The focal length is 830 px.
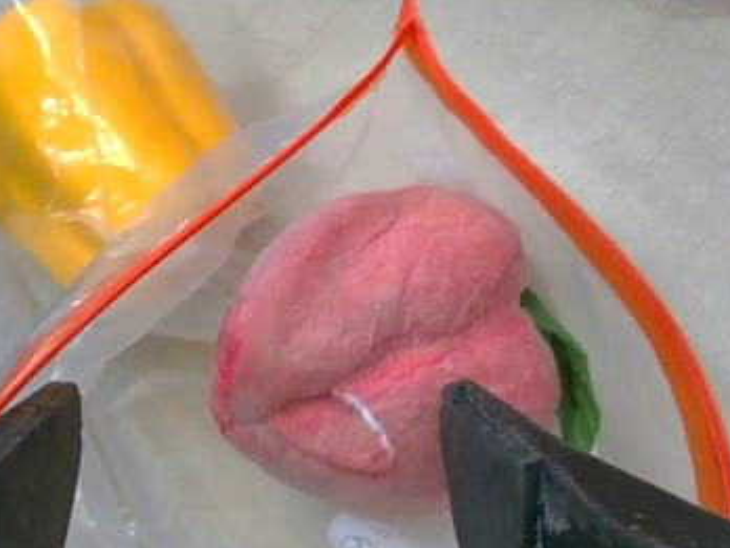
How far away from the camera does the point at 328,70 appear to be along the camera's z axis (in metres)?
0.267

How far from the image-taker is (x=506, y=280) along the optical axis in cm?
17.2

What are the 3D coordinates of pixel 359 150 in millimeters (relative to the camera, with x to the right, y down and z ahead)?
(-2, -37, 254)

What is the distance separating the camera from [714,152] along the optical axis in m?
0.220

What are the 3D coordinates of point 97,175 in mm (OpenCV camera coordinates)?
(-66, -25, 199)

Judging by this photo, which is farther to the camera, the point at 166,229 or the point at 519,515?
the point at 166,229

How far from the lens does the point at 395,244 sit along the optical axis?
0.546 ft

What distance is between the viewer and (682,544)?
7.9cm

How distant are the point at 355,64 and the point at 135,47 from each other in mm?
77

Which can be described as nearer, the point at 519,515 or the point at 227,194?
the point at 519,515

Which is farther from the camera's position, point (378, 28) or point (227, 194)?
point (378, 28)

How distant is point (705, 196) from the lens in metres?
0.217

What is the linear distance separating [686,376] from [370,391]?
0.086m

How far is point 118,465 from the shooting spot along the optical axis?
245 millimetres

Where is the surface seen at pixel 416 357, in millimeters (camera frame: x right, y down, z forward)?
(10, 17, 164)

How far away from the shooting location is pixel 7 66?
8.03 inches

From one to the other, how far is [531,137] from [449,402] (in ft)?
0.364

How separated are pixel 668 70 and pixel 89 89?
152 mm

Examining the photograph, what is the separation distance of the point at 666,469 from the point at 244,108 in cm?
16.6

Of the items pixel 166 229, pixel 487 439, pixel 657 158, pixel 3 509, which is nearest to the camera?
pixel 3 509

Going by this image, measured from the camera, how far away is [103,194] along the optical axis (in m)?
0.199

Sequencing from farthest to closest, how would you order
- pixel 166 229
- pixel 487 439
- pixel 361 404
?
pixel 166 229
pixel 361 404
pixel 487 439
